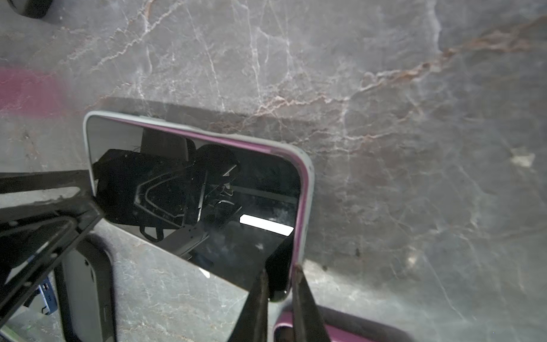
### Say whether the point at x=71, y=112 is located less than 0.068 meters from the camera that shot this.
No

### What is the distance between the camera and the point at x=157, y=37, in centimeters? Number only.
11.1

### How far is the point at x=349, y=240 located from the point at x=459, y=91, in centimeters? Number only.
7.0

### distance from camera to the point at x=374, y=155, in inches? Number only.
3.3

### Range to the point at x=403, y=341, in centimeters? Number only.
9.7

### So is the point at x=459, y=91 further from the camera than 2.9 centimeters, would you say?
Yes

